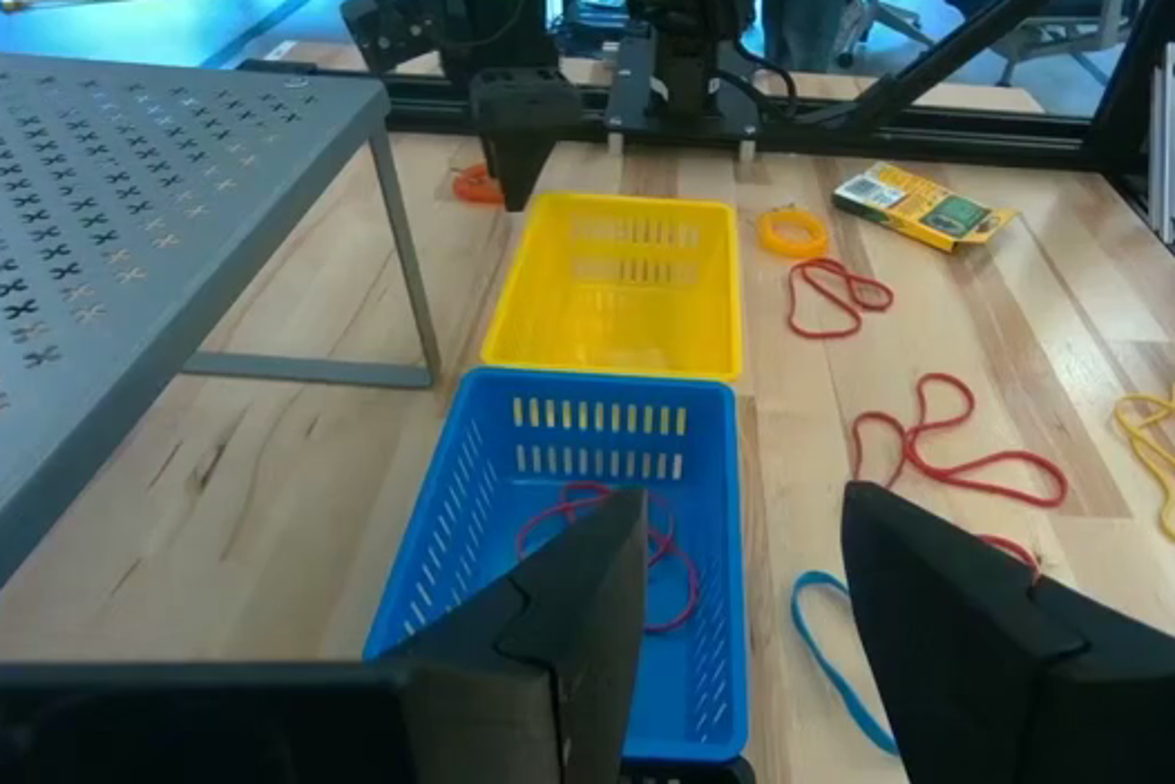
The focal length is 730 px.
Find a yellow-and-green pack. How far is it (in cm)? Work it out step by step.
Position in the image: (890, 195)
Edges: (847, 181), (991, 235)
Size in the image = √((991 - 847)² + (235 - 181)²) = 154 px
Real size ≈ 11.2 cm
Distance = focal length × real size / size in the image = 730 × 11.2 / 154 = 53.1 cm
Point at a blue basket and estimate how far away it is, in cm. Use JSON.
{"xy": [546, 429], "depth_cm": 31.9}
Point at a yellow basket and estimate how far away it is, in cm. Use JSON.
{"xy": [622, 289], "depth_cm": 44.2}
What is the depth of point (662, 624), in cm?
28.3
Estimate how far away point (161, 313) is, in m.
0.171
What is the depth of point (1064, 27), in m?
2.302
